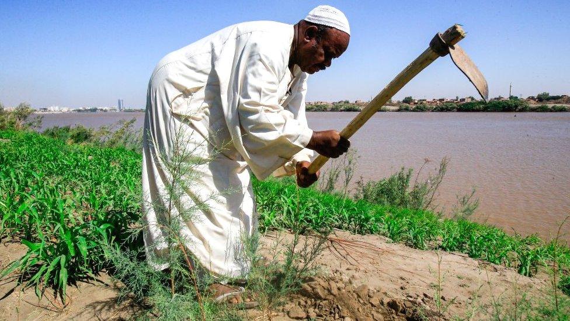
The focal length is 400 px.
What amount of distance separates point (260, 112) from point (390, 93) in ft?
2.74

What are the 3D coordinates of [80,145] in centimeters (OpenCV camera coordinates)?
(-505, -38, 981)

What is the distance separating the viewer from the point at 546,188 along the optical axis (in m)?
8.33

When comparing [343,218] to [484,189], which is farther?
[484,189]

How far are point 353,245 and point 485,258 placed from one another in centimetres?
129

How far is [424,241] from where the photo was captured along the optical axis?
12.9 ft

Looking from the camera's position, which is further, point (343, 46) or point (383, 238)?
point (383, 238)

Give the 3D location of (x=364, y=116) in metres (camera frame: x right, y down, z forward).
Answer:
(0.49, -0.27, 2.44)

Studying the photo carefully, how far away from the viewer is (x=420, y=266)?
3176 millimetres

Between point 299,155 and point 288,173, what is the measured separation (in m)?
0.19

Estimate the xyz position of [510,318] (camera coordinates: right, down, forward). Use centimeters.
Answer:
(92, 64, 161)

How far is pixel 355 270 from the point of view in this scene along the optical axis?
2.96 m

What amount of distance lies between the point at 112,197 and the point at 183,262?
161 cm

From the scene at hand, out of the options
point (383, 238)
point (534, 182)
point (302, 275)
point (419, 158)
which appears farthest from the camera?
point (419, 158)

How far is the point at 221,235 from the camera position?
2.37 m

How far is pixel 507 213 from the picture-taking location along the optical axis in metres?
6.89

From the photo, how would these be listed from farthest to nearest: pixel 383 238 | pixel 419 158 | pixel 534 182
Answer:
pixel 419 158
pixel 534 182
pixel 383 238

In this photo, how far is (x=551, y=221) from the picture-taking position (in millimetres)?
6430

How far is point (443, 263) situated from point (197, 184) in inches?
88.3

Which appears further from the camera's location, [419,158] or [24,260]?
[419,158]

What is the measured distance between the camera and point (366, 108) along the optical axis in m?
2.45

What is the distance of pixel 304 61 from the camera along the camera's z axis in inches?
92.5

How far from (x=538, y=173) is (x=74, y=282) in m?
10.2
